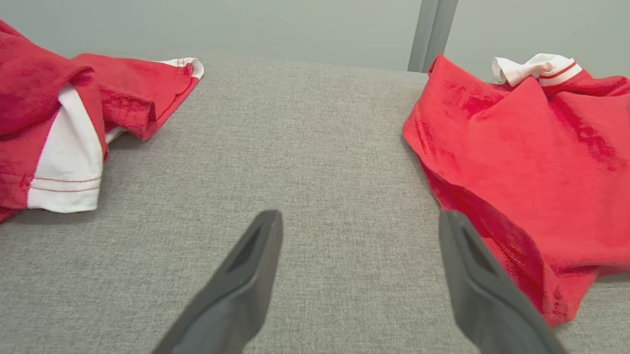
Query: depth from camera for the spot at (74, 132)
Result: It's about 9.3 inches away.
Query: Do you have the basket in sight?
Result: no
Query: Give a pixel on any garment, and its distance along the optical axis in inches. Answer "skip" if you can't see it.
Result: (580, 167), 11.5 inches
